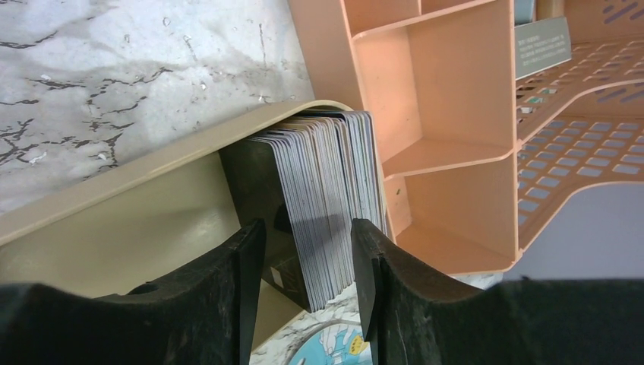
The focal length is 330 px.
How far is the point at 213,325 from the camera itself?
0.077m

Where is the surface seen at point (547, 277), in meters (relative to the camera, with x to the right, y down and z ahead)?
(0.293, 0.122, 0.429)

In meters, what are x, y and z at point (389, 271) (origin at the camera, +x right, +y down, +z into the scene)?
(0.017, 0.023, 0.086)

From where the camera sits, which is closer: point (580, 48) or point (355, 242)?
point (355, 242)

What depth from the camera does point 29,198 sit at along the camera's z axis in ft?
0.427

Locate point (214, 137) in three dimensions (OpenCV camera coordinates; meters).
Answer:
(-0.047, -0.020, 0.140)

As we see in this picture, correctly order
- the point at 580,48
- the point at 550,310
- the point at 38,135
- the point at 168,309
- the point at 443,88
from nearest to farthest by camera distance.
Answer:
the point at 550,310
the point at 168,309
the point at 38,135
the point at 443,88
the point at 580,48

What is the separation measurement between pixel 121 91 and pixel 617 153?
0.383 metres

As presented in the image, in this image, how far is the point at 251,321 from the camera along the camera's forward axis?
0.379 ft

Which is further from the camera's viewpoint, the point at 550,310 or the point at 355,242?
the point at 355,242

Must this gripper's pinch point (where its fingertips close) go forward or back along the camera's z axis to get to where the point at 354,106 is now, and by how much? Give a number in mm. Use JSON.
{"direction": "forward", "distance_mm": 25}

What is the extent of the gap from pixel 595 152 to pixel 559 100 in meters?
0.121

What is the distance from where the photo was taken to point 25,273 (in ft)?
0.432

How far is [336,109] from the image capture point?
0.522 ft

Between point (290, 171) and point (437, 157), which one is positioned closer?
point (290, 171)

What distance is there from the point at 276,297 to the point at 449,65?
0.539 feet

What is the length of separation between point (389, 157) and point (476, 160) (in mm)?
54

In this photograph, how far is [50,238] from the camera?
0.134 metres

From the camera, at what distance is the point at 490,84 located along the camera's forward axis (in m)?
0.176

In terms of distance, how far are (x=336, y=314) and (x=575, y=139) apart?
0.299 meters

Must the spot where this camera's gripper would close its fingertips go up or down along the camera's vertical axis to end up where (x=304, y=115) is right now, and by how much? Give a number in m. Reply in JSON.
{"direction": "up", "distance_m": 0.051}

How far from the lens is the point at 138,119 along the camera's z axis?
5.80 inches

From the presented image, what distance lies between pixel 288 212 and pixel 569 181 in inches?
10.29

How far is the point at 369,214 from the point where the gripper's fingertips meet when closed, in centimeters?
3.2

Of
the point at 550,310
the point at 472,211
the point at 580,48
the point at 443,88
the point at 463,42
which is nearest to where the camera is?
the point at 550,310

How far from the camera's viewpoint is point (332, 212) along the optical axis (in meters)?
0.150

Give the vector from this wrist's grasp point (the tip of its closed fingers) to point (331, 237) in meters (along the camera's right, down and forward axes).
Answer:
(0.010, 0.006, 0.003)
